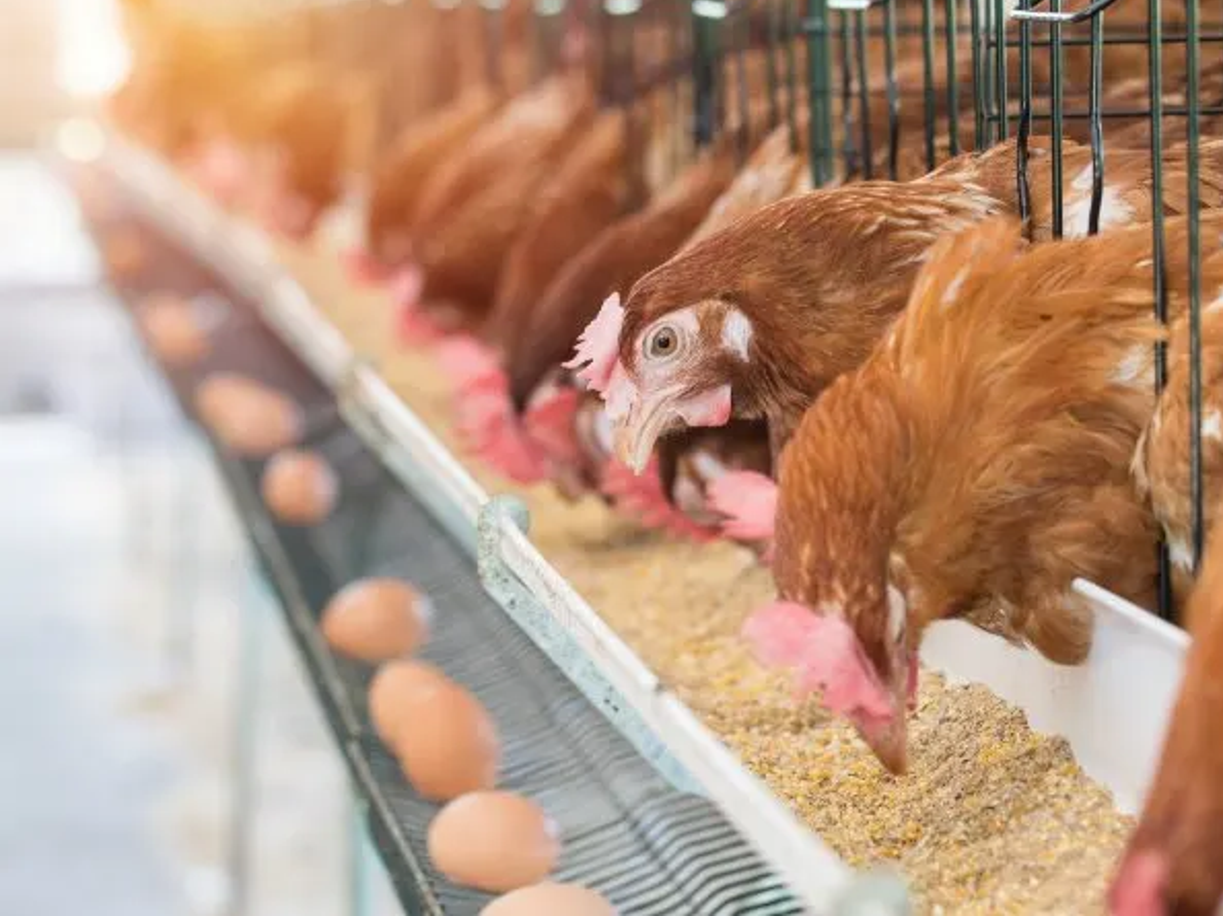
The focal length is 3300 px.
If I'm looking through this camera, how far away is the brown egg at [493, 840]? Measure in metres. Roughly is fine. Maybe 1.4m.
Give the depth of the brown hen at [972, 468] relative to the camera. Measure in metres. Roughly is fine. It's 1.3m away.
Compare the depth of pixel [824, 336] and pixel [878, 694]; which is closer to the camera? Pixel [878, 694] sits closer.
